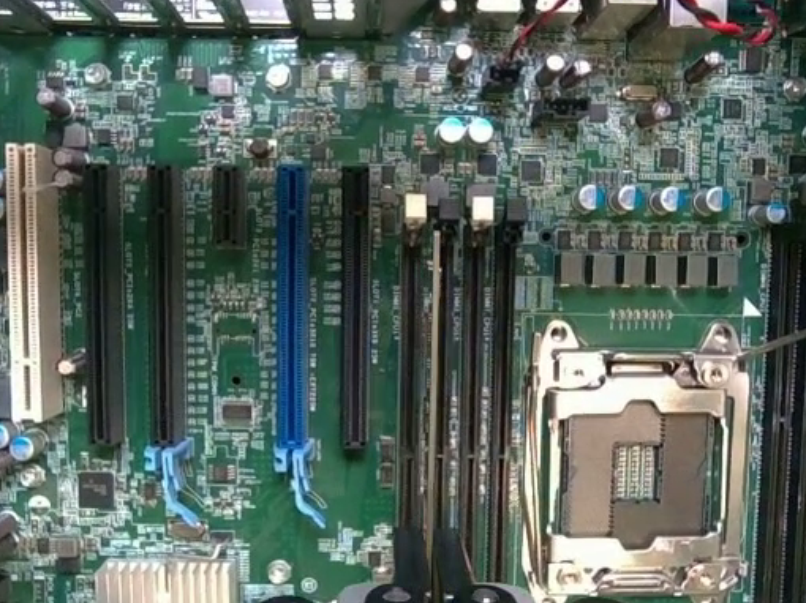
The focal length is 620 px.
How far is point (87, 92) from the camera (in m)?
0.202
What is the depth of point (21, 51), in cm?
20.1
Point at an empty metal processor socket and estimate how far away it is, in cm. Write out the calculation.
Position in the image: (636, 464)
Endpoints: (634, 591), (636, 352)
Size in pixels = √((636 − 634)² + (591 − 352)²) = 239 px
True size ≈ 8.3 cm
Distance = focal length × true size / size in pixels = 620 × 8.3 / 239 = 21.5 cm
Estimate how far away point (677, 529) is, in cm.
21.4
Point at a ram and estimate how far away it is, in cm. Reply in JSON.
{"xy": [435, 370], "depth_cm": 20.7}
